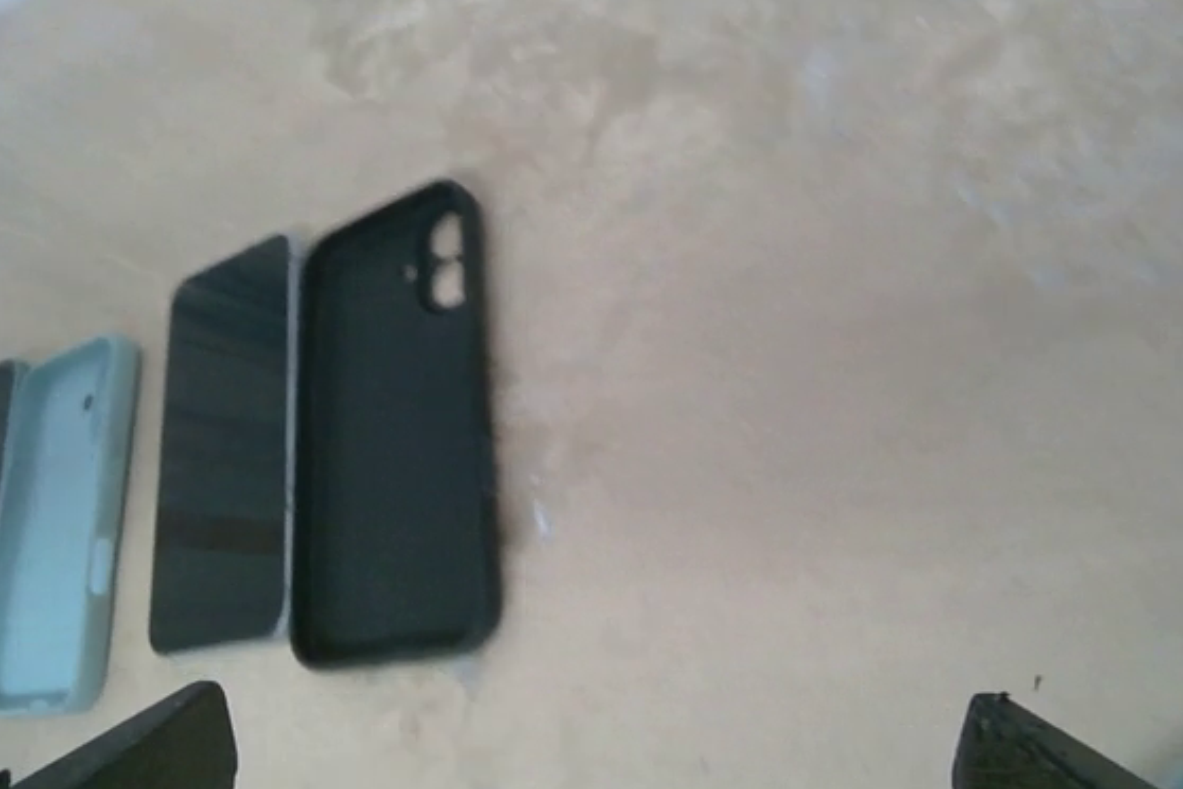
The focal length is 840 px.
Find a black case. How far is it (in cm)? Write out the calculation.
Location: (393, 497)
Edge pixels: (395, 202), (395, 656)
Apparent span = 656 - 202 = 454 px
Real span ≈ 15.1 cm
Distance = focal length × real span / apparent span = 840 × 15.1 / 454 = 27.9 cm
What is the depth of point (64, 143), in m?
0.431
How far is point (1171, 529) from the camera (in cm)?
16.1
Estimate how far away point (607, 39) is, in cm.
26.5
